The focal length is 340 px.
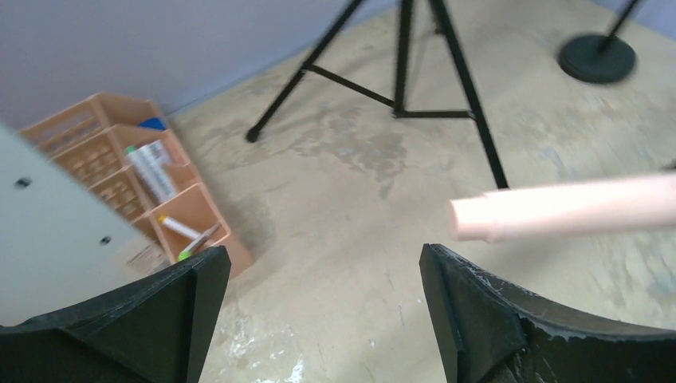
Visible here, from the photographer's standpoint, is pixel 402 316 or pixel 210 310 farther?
pixel 402 316

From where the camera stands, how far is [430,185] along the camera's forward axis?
46.7 cm

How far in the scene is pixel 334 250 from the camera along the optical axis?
431mm

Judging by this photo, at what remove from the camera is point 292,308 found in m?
0.400

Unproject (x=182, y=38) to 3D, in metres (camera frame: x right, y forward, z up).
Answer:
(-0.249, 0.527, 0.242)

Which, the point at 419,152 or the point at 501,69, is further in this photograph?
the point at 501,69

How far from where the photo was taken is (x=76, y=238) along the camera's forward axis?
32.0 cm

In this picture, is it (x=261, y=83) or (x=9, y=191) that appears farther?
(x=261, y=83)

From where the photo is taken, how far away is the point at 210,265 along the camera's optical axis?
0.128 m

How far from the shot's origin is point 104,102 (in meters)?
0.499

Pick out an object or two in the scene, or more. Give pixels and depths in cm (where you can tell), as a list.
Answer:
- handle (569,209): 19.1 cm
- board (48,231): 30.1 cm
- organizer (119,159)

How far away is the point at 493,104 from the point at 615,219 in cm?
38.1

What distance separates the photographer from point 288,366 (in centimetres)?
36.9

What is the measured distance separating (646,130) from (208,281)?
0.611 meters

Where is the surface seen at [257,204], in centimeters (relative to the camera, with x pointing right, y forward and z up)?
(-11.9, 47.6, -1.4)

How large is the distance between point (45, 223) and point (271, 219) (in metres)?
0.233

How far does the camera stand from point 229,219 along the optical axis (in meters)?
0.468

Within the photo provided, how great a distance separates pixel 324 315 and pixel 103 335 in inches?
13.37
